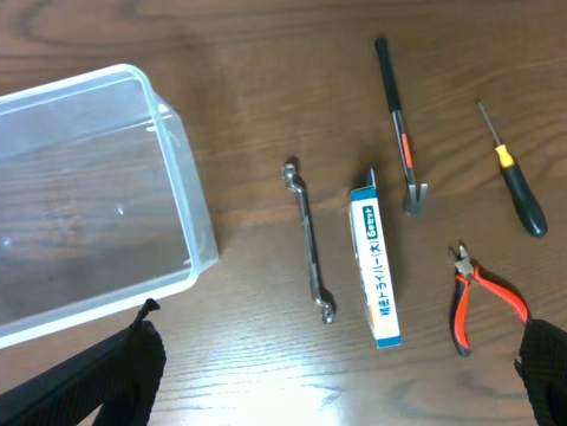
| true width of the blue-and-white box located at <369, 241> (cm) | 2.4 |
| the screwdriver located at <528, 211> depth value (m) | 0.380 |
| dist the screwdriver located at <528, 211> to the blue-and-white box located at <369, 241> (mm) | 177 |
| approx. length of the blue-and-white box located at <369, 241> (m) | 0.132 |
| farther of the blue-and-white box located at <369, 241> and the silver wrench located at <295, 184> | silver wrench |
